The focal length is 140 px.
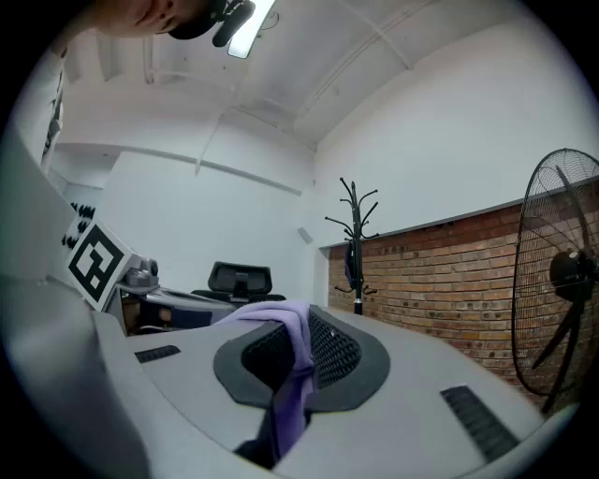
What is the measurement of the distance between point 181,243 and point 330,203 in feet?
5.067

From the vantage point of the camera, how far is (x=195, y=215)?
1.128m

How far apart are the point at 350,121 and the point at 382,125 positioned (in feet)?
1.935

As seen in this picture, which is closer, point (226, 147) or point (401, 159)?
point (401, 159)

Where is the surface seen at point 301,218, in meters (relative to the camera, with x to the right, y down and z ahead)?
(-0.020, -0.229, 1.635)

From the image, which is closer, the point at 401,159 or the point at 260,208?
the point at 401,159

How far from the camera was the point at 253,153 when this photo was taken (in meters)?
1.483

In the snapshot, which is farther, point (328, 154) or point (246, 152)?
point (328, 154)

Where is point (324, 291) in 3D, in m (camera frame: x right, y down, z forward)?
(0.233, 0.602, 1.526)

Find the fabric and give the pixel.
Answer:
(295, 375)

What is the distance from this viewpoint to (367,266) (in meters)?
1.171

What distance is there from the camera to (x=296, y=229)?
166.0cm

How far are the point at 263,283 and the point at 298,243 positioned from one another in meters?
0.937

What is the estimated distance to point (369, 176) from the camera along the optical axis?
1122 mm

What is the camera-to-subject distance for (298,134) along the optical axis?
1.847m

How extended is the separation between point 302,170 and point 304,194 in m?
0.364

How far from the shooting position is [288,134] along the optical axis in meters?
1.808

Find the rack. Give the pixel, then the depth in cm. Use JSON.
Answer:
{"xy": [356, 246], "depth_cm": 79.9}

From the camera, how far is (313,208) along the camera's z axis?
1.741 meters
